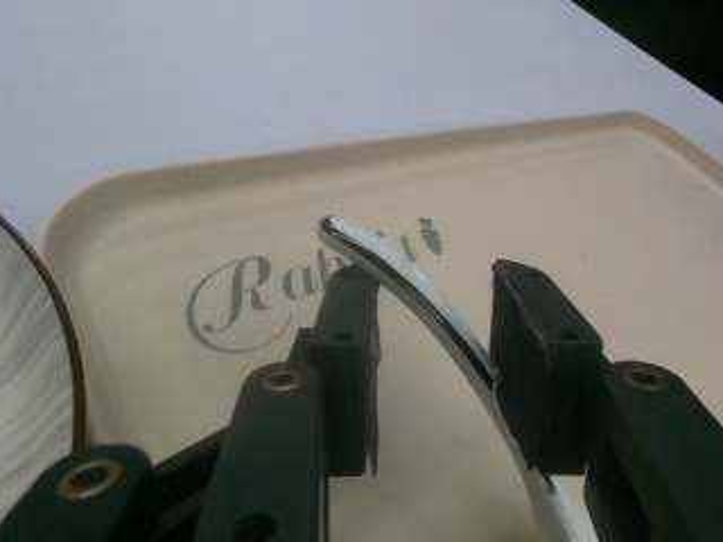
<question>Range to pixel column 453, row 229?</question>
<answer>~19.9 cm</answer>
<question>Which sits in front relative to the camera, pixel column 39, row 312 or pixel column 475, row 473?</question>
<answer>pixel column 39, row 312</answer>
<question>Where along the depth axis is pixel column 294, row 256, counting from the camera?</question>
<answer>~16.4 cm</answer>
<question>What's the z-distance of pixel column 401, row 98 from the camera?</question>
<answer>~26.7 cm</answer>
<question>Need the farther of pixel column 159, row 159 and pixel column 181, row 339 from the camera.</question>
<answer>pixel column 159, row 159</answer>
